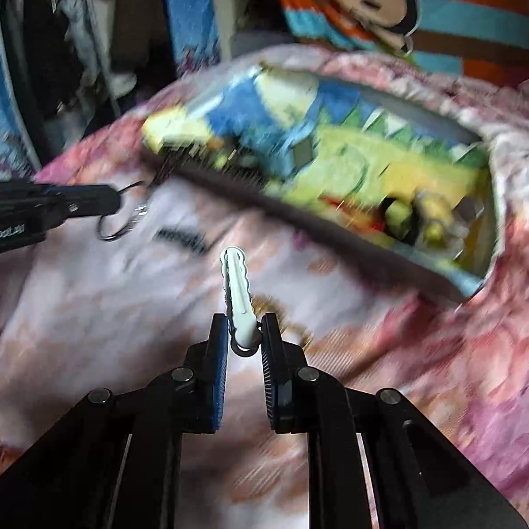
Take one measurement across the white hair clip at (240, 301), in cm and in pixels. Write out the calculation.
Real size ≈ 1.2 cm
Edge pixels: (225, 304), (251, 300)
Size in the image = √((251 − 225)² + (304 − 300)²) = 26 px
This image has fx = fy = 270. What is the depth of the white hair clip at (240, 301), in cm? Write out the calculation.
Depth = focal length × real size / size in the image = 270 × 1.2 / 26 = 12.5 cm
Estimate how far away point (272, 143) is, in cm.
21.9
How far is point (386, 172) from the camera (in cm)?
23.1
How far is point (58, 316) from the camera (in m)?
0.172
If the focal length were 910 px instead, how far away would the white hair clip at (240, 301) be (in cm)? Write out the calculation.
Depth = focal length × real size / size in the image = 910 × 1.2 / 26 = 42.0 cm
